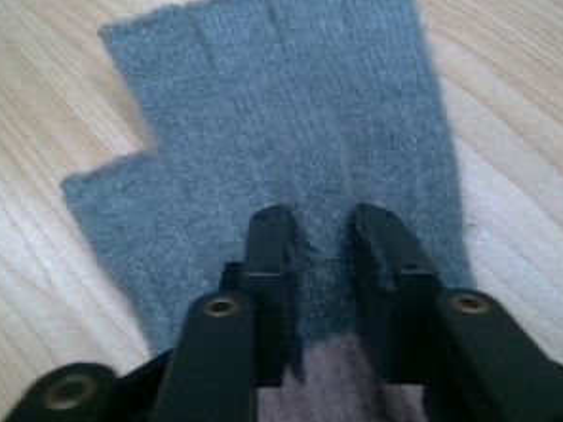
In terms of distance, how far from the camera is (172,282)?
0.095 meters

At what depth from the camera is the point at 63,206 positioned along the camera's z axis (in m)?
0.120

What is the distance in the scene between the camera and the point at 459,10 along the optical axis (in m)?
0.133

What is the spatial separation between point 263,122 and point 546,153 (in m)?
0.085

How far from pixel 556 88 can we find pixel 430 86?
0.045 meters

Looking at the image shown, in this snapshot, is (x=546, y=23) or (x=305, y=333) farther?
(x=546, y=23)

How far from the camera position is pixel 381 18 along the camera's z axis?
0.373 ft

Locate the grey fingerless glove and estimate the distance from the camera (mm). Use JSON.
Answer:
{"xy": [284, 134], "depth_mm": 101}

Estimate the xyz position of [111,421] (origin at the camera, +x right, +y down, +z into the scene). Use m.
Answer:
(-0.022, 0.028, 0.054)

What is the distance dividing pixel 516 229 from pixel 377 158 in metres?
0.049

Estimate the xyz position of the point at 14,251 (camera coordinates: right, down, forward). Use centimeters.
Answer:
(-7.6, 1.2, 11.7)

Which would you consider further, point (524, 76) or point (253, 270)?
point (524, 76)

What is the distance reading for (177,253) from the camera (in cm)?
9.6

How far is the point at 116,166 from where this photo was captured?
10.0cm

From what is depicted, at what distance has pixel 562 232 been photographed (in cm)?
11.5

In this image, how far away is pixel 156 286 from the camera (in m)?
0.095

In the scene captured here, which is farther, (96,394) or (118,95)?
(118,95)

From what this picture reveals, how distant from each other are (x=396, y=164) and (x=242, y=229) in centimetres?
4.0
